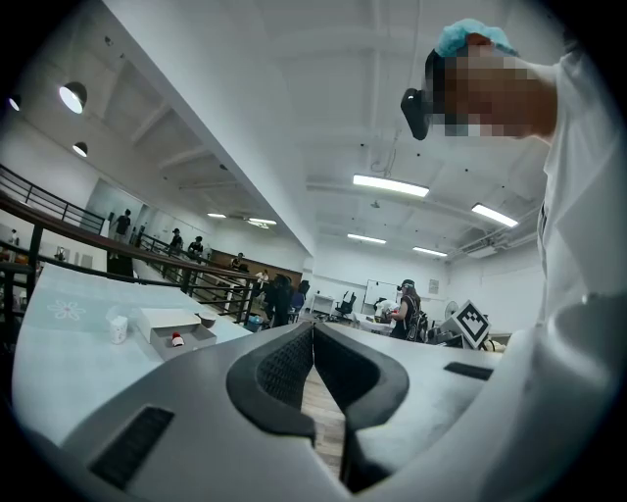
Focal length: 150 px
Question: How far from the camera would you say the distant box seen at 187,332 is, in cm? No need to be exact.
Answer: approx. 51 centimetres

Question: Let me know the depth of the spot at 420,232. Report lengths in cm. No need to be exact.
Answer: approx. 437 centimetres

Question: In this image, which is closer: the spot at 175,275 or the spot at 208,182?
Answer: the spot at 175,275

